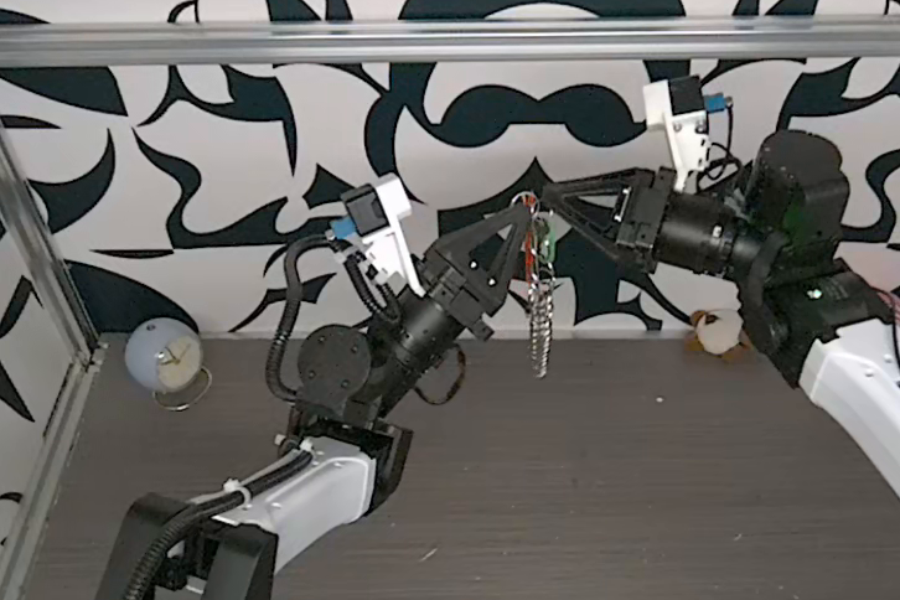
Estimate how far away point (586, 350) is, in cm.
127.9
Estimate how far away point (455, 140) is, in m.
1.072
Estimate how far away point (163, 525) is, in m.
0.559
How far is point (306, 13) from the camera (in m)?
0.953
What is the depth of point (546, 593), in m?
1.007
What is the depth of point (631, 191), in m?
0.723
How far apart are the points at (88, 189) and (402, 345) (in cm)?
58.2
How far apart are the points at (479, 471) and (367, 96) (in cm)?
44.0
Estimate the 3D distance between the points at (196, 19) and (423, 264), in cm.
42.7
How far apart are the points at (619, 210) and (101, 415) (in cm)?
78.0
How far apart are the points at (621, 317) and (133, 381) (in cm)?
63.1
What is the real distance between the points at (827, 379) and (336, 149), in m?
0.665
